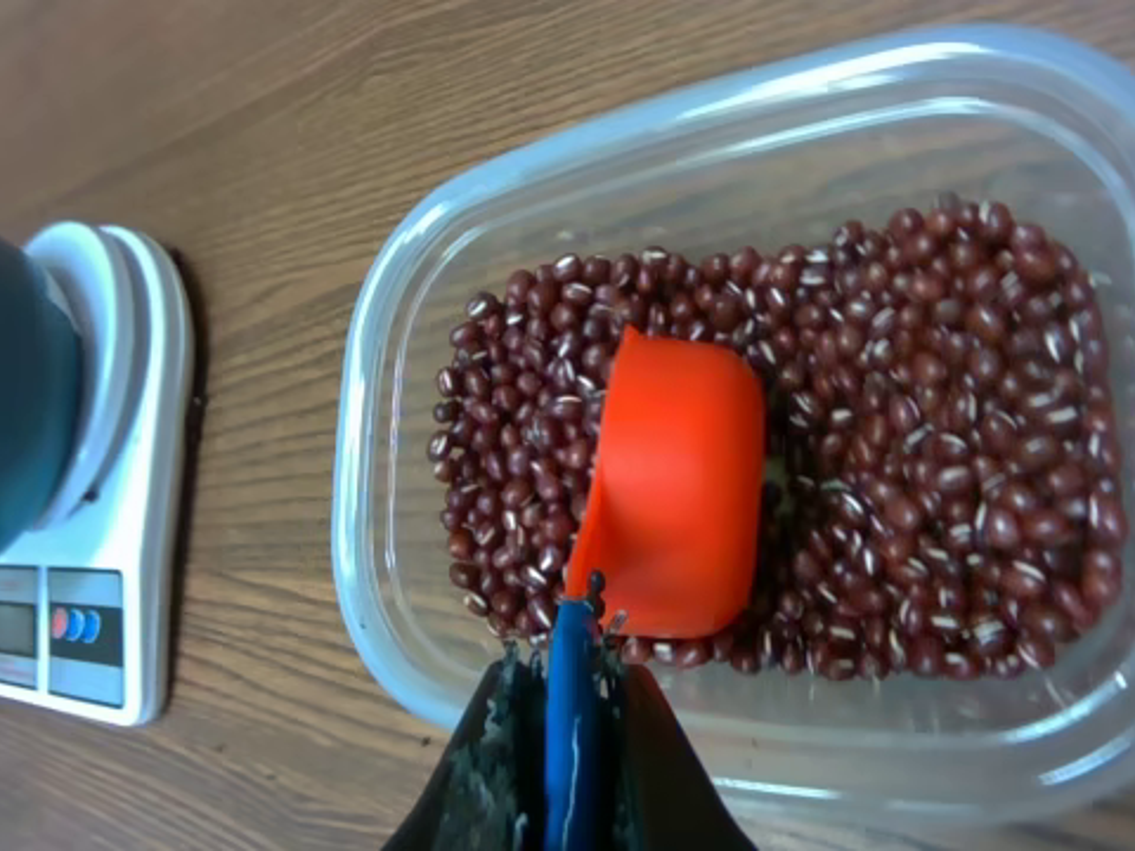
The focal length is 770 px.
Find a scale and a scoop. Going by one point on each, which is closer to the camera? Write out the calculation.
Scale: pixel (67, 646), depth ~ 32.9 cm
Scoop: pixel (672, 509), depth ~ 13.6 cm
Depths: 13.6 < 32.9
Closer to the camera: scoop
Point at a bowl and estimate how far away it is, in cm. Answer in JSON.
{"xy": [828, 138], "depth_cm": 13.1}
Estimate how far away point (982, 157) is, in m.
0.127
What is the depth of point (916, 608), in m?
0.140
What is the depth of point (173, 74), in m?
0.404
